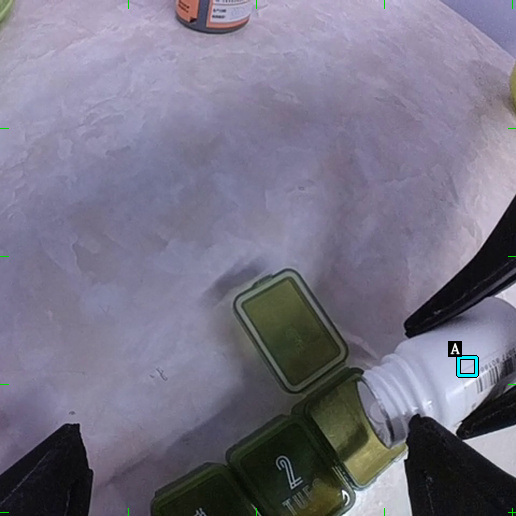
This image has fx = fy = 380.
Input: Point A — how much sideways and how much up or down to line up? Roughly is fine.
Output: Right by 6 centimeters, then up by 2 centimeters.
